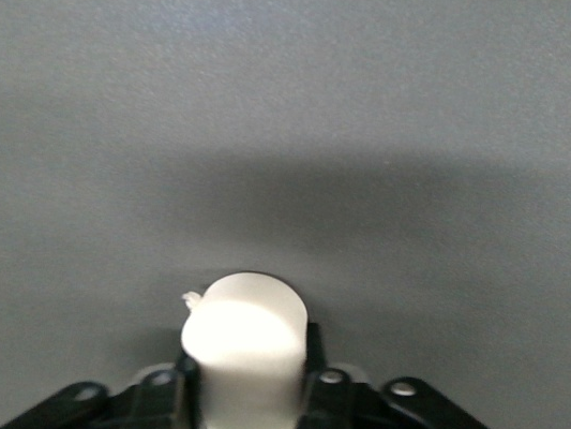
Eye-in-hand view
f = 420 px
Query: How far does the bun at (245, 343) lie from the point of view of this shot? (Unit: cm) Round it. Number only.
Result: 13
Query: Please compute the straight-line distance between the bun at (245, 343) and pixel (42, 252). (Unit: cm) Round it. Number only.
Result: 9
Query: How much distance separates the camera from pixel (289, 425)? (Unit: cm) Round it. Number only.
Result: 13
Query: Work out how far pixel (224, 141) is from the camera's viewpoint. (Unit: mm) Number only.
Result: 141
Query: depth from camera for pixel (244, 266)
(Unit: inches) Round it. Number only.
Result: 6
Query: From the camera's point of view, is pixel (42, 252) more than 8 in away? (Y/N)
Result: N.
